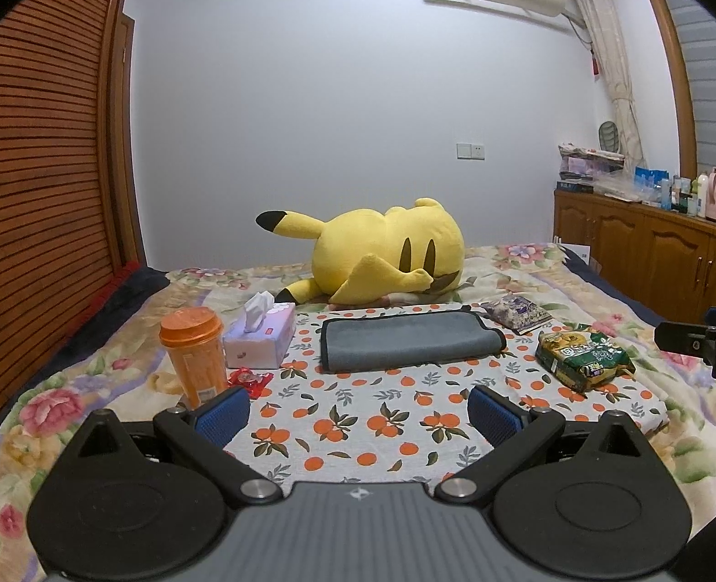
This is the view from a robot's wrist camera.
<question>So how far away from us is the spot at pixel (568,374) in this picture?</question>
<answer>42.1 cm</answer>
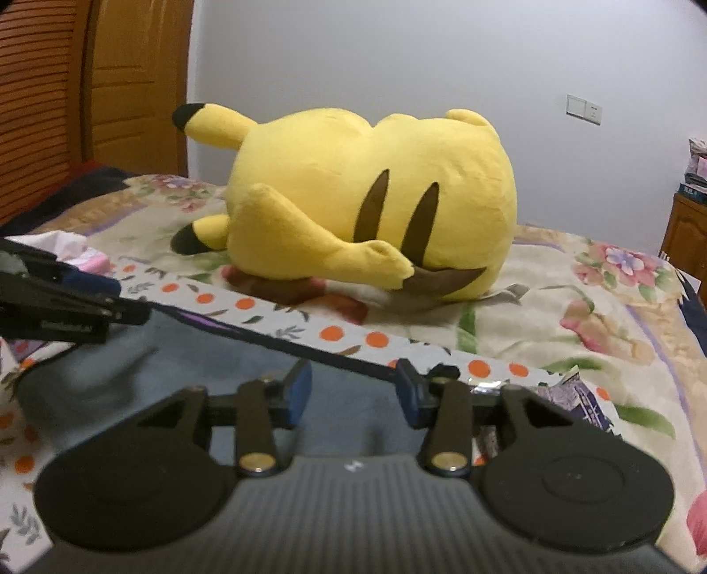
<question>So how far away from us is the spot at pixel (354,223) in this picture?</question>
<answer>37.0 cm</answer>
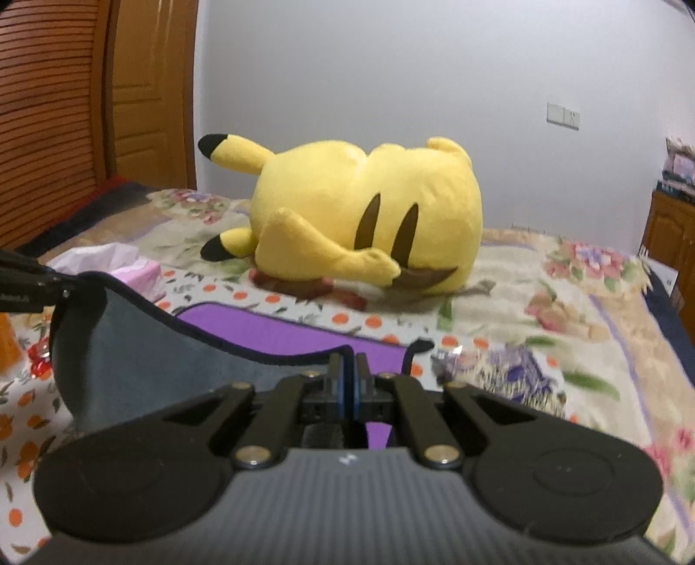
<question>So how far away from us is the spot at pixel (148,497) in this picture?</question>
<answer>3.7 cm</answer>
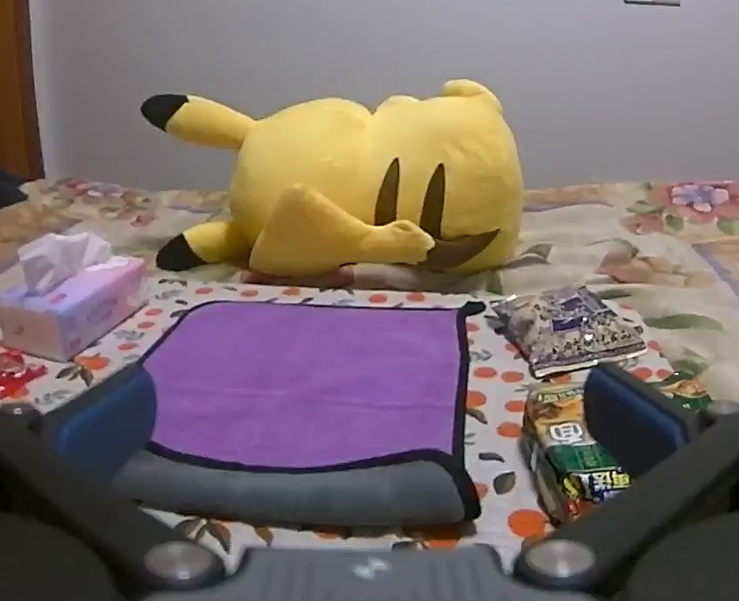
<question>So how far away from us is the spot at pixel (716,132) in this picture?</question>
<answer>170.6 cm</answer>
